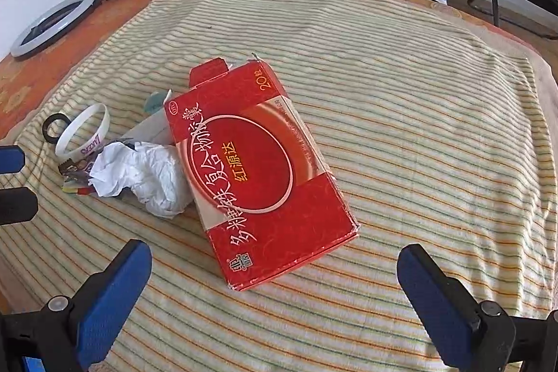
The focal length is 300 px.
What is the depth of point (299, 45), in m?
0.301
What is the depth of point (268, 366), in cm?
13.4
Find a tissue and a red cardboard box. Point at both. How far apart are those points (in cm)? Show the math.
Tissue: pixel (150, 169), depth ~ 17.9 cm
Red cardboard box: pixel (270, 204), depth ~ 15.9 cm
Difference in the image plane ~ 7.9 cm
Depth difference = 17.9 - 15.9 = 2.0 cm
Straight-line distance = sqrt(difference in the image plane**2 + depth difference**2) = sqrt(7.9**2 + 2.0**2) = 8.1 cm
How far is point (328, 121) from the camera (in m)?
0.235
